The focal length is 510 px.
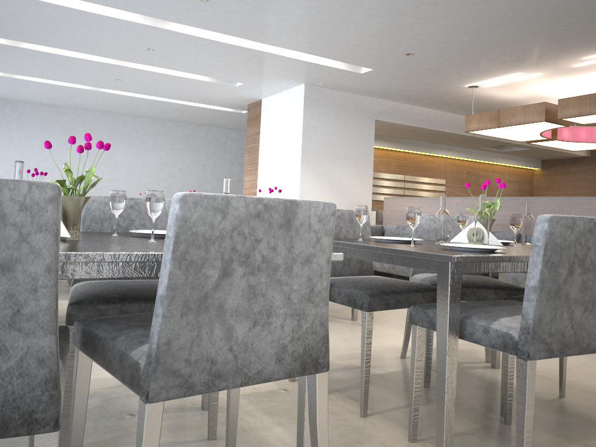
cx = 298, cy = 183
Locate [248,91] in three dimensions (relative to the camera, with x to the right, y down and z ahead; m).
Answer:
(-0.73, -1.36, 7.63)

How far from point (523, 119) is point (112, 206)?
555 centimetres

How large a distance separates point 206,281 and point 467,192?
1020 cm

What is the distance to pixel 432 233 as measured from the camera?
2699 millimetres

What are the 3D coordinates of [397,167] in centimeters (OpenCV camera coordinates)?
(185, -29, 955)

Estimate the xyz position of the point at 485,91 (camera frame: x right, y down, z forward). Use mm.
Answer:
(2539, -1239, 6981)

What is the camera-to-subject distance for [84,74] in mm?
7104

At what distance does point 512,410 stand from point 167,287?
169 centimetres

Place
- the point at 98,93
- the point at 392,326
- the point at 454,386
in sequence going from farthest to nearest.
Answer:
the point at 98,93 → the point at 392,326 → the point at 454,386

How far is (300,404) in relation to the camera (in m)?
1.31

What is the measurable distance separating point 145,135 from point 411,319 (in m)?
9.47

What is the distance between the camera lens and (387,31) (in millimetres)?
4913

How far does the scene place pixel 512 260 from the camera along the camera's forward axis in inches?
61.6

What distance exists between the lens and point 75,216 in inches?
52.1

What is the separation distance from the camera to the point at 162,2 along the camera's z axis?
4462mm

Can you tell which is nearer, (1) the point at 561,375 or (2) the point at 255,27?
(1) the point at 561,375

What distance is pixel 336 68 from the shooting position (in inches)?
245

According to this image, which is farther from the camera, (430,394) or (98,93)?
(98,93)

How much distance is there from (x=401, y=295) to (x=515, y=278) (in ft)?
8.83

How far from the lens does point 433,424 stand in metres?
1.84

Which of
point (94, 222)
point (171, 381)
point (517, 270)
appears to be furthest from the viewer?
point (94, 222)

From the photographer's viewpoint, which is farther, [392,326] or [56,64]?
[56,64]

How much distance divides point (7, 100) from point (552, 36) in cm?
873
